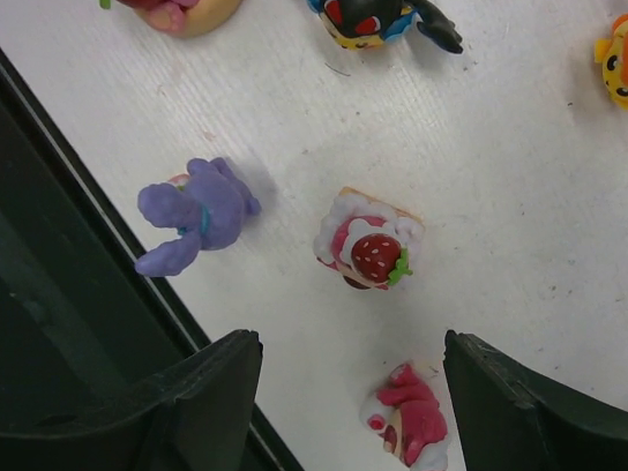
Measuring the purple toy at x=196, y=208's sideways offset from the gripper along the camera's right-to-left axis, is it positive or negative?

positive

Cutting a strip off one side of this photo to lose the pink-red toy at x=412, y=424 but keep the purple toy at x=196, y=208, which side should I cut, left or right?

right

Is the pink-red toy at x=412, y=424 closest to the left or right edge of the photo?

right

